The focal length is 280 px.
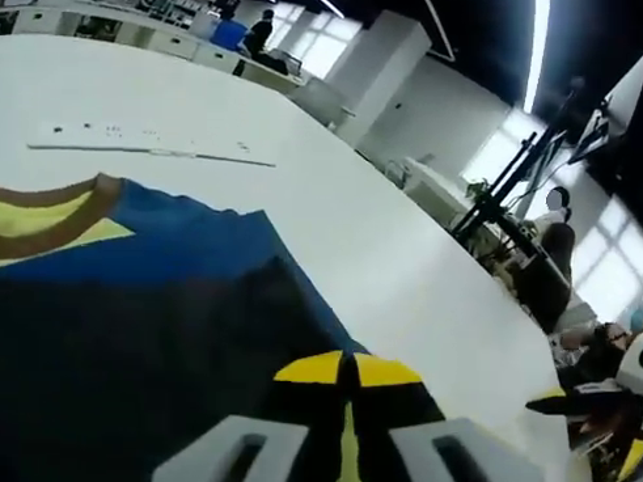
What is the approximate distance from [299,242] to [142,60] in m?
0.57

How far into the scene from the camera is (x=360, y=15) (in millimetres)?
4169

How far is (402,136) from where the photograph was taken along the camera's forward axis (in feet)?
15.04

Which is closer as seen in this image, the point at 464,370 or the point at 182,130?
the point at 464,370

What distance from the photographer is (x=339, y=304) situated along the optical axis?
7.92 inches

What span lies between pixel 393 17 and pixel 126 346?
4947 mm

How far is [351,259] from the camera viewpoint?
26.3 centimetres

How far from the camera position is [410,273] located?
12.47 inches

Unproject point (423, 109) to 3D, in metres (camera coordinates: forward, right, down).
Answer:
(4.319, 1.797, -2.376)

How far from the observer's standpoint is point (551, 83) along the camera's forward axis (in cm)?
229.4

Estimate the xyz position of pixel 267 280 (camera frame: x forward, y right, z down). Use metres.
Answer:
(0.166, -0.033, 0.024)

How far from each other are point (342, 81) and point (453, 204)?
3.14m

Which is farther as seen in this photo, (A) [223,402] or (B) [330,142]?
(B) [330,142]

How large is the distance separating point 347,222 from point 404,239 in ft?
0.38

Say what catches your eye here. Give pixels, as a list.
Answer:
- brown collar [25,199]

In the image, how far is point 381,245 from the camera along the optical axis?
331 mm

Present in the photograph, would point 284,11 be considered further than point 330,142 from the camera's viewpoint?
Yes

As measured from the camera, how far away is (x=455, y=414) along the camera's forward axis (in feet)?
0.53
